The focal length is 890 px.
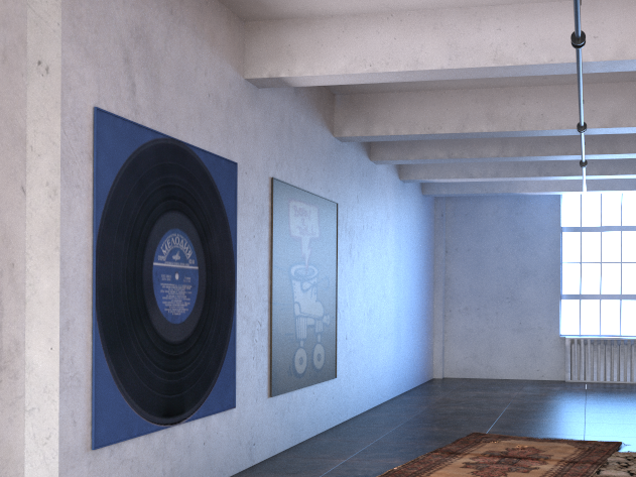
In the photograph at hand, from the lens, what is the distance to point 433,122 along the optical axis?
1044cm

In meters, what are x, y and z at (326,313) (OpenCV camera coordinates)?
(0.09, 0.87, 10.35)

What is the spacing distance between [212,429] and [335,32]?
11.6 feet

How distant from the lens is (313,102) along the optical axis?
10053mm

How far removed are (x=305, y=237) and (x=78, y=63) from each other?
442 centimetres

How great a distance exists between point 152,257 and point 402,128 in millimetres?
4919

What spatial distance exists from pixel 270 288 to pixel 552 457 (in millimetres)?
3143

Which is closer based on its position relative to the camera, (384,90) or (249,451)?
(249,451)

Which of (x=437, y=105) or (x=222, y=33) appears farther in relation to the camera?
(x=437, y=105)

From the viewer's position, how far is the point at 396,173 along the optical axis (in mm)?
14182

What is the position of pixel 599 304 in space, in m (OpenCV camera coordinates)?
(5.43, 1.25, 16.85)

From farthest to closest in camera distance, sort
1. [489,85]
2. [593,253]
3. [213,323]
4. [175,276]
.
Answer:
[593,253] → [489,85] → [213,323] → [175,276]

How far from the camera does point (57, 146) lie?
5.36 m

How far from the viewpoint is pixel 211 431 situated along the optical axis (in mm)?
7259

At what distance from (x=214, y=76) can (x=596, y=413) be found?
7.29 meters

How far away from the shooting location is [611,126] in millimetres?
9842

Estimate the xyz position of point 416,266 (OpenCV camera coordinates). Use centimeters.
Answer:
(175, 50, 1575)

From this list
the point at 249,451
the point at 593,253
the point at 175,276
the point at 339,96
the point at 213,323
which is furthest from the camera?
the point at 593,253

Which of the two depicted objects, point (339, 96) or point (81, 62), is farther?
point (339, 96)

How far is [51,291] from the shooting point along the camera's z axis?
5316 millimetres

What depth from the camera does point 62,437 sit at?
208 inches

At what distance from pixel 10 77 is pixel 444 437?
627 centimetres

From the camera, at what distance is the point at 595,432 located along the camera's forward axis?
10.1 meters
